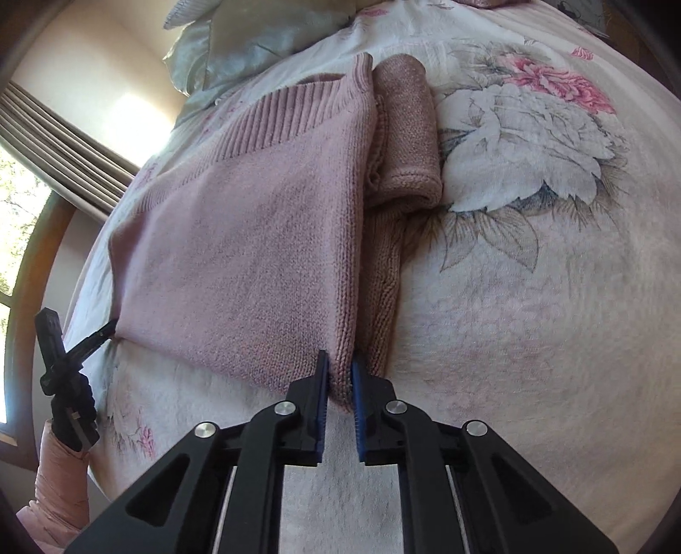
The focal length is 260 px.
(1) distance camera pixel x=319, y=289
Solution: 132 mm
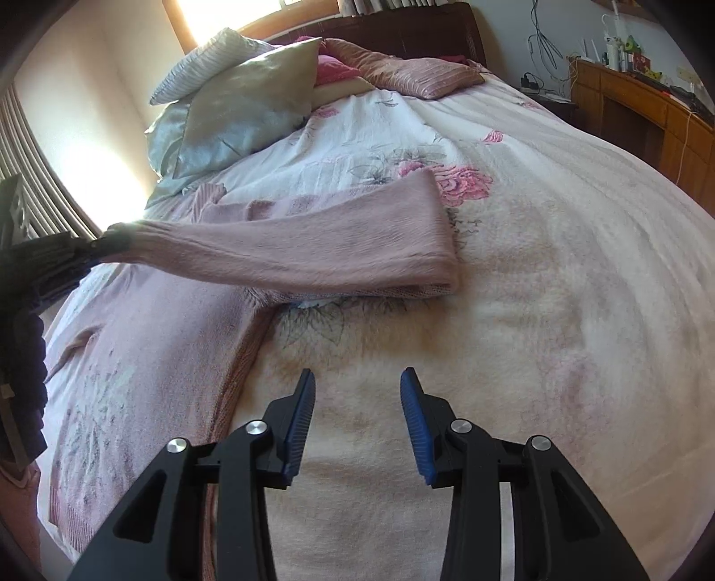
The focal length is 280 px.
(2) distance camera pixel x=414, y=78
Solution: 638 mm
